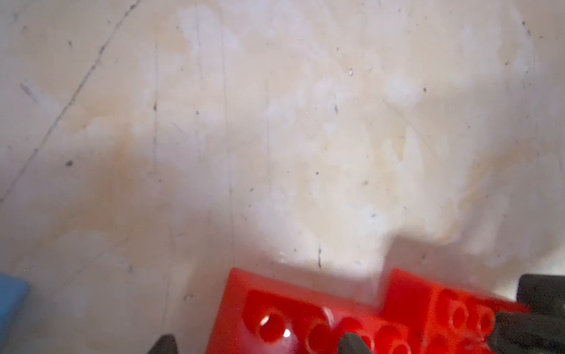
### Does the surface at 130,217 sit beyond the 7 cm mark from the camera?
Yes.

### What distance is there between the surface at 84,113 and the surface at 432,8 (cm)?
~13.8 cm.

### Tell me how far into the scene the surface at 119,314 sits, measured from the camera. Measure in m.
~0.090 m.

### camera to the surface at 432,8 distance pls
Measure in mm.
~138 mm.

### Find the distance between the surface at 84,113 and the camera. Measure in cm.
~8.5 cm.

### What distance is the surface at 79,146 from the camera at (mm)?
~84 mm.

